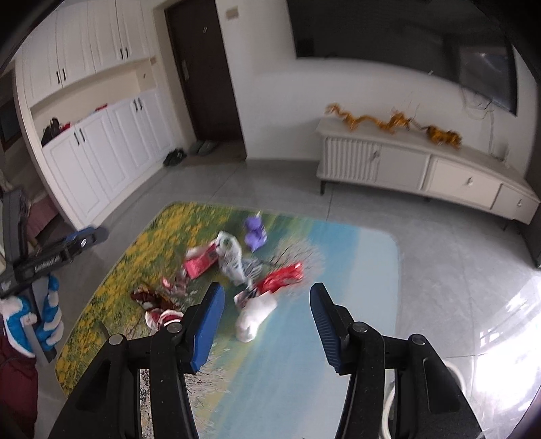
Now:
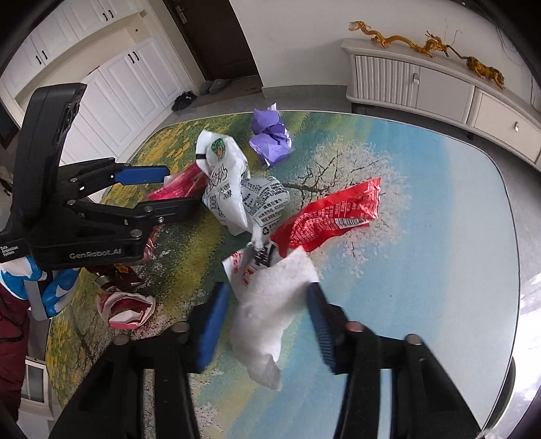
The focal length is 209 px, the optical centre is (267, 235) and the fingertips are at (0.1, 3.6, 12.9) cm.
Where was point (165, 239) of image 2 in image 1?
[193, 285]
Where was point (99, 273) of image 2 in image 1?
[144, 300]
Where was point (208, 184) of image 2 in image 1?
[223, 260]
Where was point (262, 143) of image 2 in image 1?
[251, 240]
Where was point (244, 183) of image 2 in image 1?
[242, 261]
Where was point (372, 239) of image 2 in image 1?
[301, 289]
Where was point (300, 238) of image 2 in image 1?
[268, 287]
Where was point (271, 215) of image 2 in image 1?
[254, 276]
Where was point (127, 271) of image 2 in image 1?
[168, 300]
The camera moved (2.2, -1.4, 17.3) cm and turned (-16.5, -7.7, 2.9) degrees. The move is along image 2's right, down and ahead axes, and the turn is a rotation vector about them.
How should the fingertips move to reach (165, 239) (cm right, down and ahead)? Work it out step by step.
Same point in image 1: (193, 285)
Lens distortion: small
With the camera's turn undone = (193, 285) rotated by (16.5, 7.7, -2.9) degrees = (226, 226)
Parallax in x = 226 − 165 = 61 px
Pixels from centre = 226 − 267 = -41 px
Depth = (focal length × move right − pixels from centre × move ahead) / parallax = (209 × 2.2 − (-41) × 17.3) / 61 = (459.8 − (-709.3)) / 61 = 1169.1 / 61 = 19.2 cm
Right of the camera ≈ -10.2 cm
Down from the camera ≈ 0.5 cm
From the fingertips = (right, down, depth) − fingertips = (-10.2, 0.5, 19.2) − (0.1, 3.6, 12.9) = (-10.3, -3.1, 6.3) cm
Would the fingertips close on that exact spot? no
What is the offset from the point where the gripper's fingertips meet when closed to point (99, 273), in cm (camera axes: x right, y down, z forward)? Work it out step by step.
Same point in image 1: (144, 300)
Lens distortion: too large to triangulate
Depth by eye ≈ 16.8 cm
Right of the camera ≈ -18.1 cm
Down from the camera ≈ 4.1 cm
From the fingertips = (right, down, depth) − fingertips = (-18.1, 4.1, 16.8) − (0.1, 3.6, 12.9) = (-18.2, 0.5, 3.9) cm
Would the fingertips close on that exact spot? no
